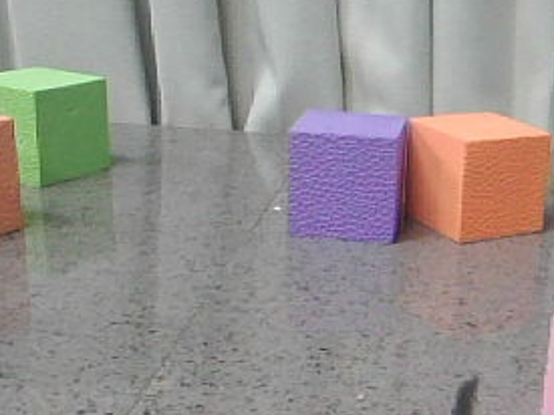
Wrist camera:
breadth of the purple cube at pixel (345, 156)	62 mm
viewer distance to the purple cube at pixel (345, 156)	533 mm
